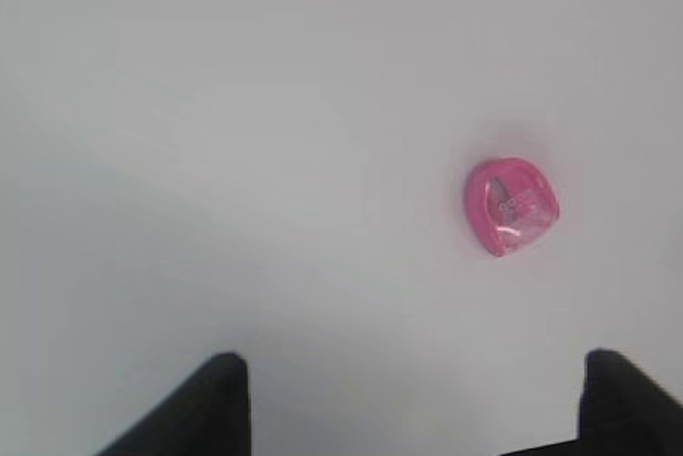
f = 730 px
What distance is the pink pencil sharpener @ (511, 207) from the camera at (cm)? 31.8 cm.
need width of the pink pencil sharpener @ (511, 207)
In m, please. 0.039 m.
